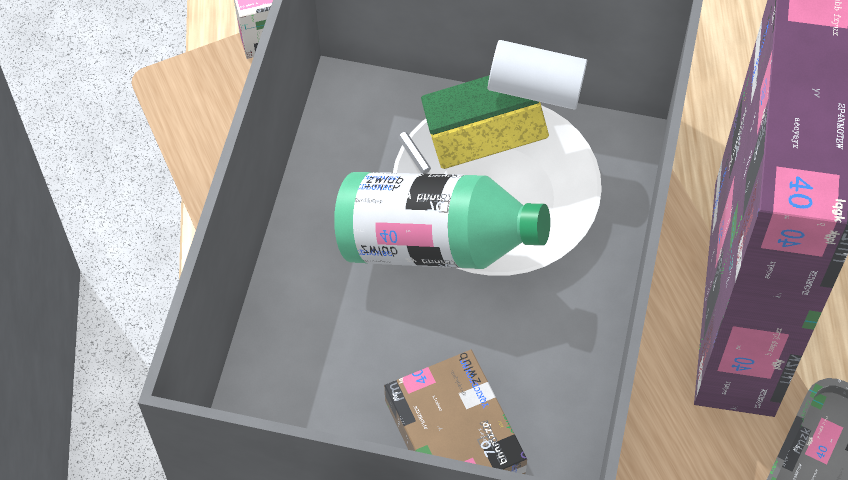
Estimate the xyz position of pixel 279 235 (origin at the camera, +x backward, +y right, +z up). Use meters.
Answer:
(-1.308, -0.112, 0.003)

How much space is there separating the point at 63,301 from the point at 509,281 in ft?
3.272

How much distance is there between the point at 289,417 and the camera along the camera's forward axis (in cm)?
123.4

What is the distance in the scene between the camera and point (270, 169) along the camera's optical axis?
4.205ft

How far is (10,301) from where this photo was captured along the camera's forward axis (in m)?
1.844

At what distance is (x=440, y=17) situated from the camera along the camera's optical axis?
1307mm

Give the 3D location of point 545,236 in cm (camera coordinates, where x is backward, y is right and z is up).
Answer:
(-121.1, 8.7, 0.2)

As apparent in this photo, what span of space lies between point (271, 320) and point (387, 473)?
24.1 centimetres

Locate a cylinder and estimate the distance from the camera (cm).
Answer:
(537, 74), 123.2 cm

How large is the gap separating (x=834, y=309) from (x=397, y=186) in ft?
1.137

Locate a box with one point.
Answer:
[454,415]

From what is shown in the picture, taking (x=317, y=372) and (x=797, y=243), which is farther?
(x=317, y=372)

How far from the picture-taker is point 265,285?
4.221ft

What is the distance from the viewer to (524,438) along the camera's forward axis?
1225mm

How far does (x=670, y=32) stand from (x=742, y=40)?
16.3 cm

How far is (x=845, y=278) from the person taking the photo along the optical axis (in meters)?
1.292

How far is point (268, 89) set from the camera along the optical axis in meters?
1.222

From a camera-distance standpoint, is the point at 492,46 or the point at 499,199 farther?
the point at 492,46

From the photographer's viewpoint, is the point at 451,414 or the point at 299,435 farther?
the point at 451,414
